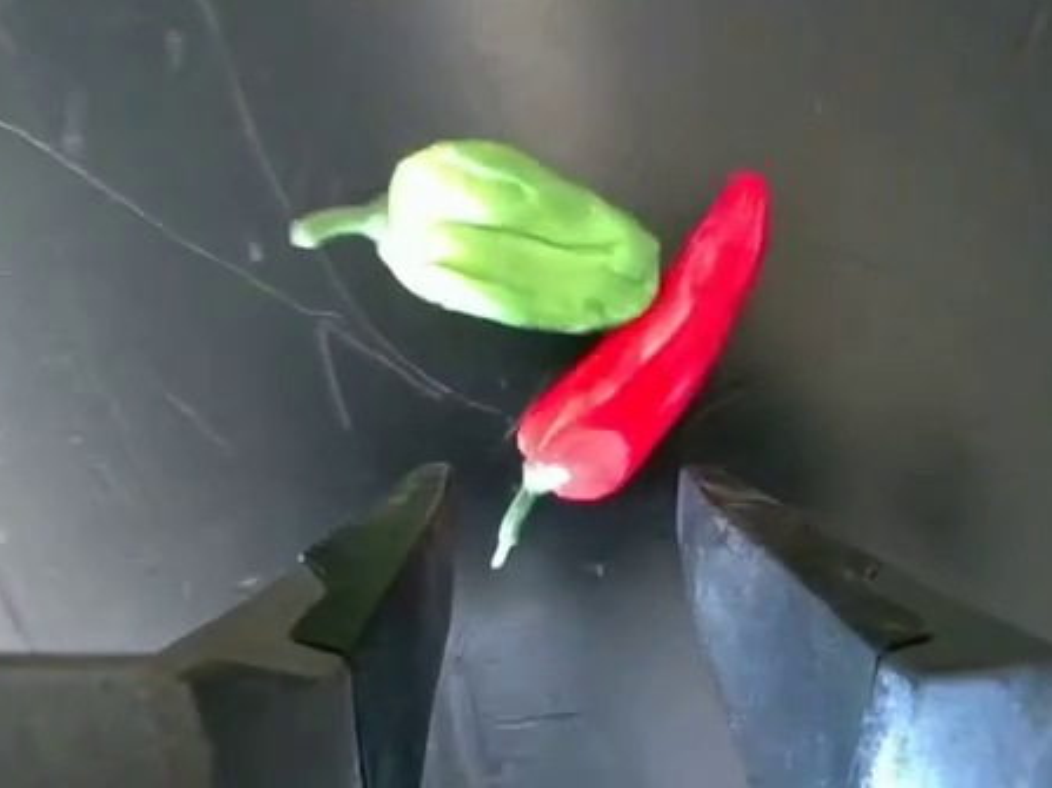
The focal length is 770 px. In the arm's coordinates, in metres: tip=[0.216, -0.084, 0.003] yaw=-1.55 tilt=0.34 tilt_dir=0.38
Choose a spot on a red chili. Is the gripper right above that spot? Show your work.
Red chili: pixel (655, 363)
Going straight down, the gripper lands at: (576, 503)
Gap right in the image ~ 0.010 m
Gap up in the image ~ 0.020 m
Image right, in the arm's axes = (cos(yaw), sin(yaw)) = (cos(-1.55), sin(-1.55)) = (0.021, -1.000)
Image up, in the arm's axes = (-sin(yaw), cos(yaw)) = (1.000, 0.021)
Move = gap right * image right + gap up * image up = 0.010 * (0.021, -1.000) + 0.020 * (1.000, 0.021) = (0.020, -0.010) m
New position = tip + move = (0.216, -0.084) + (0.020, -0.010) = (0.236, -0.094) m
Length of the move = sqrt(0.020**2 + (-0.010)**2) = 0.022 m
Lined up (within 0.02 m)? 0.022 >= 0.02, so no
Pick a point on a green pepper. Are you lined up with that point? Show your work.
Green pepper: pixel (511, 234)
Going straight down, the gripper lands at: (576, 503)
Gap right in the image ~ -0.008 m
Gap up in the image ~ 0.037 m
Image right, in the arm's axes = (cos(yaw), sin(yaw)) = (cos(-1.55), sin(-1.55)) = (0.021, -1.000)
Image up, in the arm's axes = (-sin(yaw), cos(yaw)) = (1.000, 0.021)
Move = gap right * image right + gap up * image up = -0.008 * (0.021, -1.000) + 0.037 * (1.000, 0.021) = (0.037, 0.009) m
New position = tip + move = (0.216, -0.084) + (0.037, 0.009) = (0.253, -0.075) m
Length of the move = sqrt(0.037**2 + 0.009**2) = 0.038 m
Lined up (within 0.02 m)? 0.038 >= 0.02, so no
